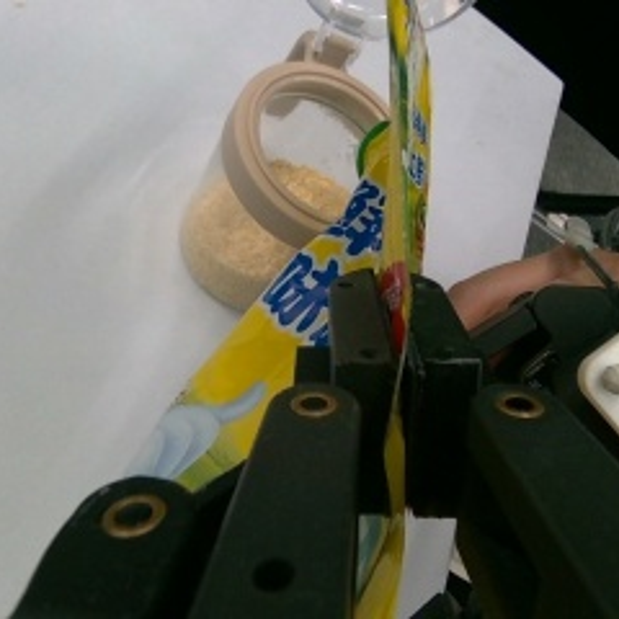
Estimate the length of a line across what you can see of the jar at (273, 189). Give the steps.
Physical span ≈ 12.6 cm
Endpoints: (219, 298), (348, 39)
Span in pixels = √((348 - 219)² + (298 - 39)²) = 289 px
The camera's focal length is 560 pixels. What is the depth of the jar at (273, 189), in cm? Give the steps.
Distance = focal length · physical span / span in pixels = 560 · 12.6 / 289 = 24.4 cm
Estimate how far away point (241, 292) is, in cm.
26.1
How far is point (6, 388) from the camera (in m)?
0.22
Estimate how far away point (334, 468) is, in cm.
6.3
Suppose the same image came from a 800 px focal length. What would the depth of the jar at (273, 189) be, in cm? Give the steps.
Distance = focal length · physical span / span in pixels = 800 · 12.6 / 289 = 34.9 cm
